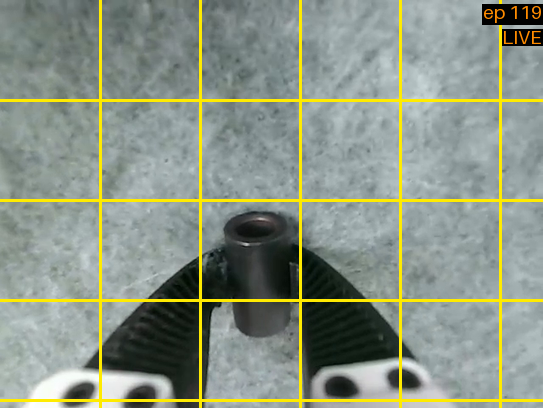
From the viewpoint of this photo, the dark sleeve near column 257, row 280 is 4.2in away.
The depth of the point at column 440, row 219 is 4.5in.
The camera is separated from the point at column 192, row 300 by 3.9in.
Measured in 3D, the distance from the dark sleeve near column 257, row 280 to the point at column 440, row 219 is 2.2in.
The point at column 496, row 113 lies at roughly 3.9in from the camera.
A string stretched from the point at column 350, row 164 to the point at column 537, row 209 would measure 2.2in.
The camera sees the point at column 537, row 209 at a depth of 4.4in.
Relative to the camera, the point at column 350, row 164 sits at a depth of 4.2in.
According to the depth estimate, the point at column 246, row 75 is 3.7in from the camera.
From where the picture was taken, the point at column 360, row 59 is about 3.6in away.
